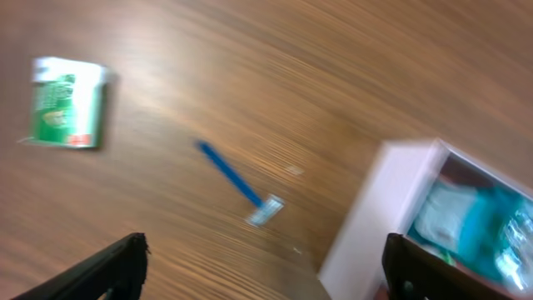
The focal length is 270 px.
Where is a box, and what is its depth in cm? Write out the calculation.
Position in the image: (69, 80)
Endpoints: (63, 146), (71, 60)
Span in the image = sqrt((71 - 63)^2 + (146 - 60)^2) = 86 px
Actual span ≈ 8.8 cm
Depth = focal length * actual span / span in the image = 270 * 8.8 / 86 = 27.6 cm
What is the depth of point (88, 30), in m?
0.300
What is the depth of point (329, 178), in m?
0.332
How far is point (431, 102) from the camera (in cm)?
34.7
